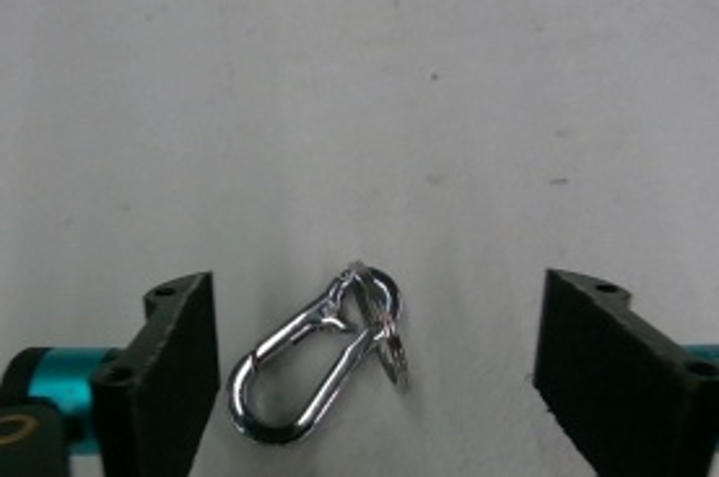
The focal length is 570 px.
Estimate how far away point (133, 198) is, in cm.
14.8
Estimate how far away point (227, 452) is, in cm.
12.9
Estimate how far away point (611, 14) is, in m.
0.168
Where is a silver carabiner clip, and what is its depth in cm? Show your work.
Position in the image: (362, 281)
Endpoints: (232, 395), (399, 316)
Size in the image = √((399 − 232)² + (395 − 316)²) = 185 px
Physical size ≈ 4.4 cm
Distance from the camera = focal length × physical size / size in the image = 570 × 4.4 / 185 = 13.6 cm
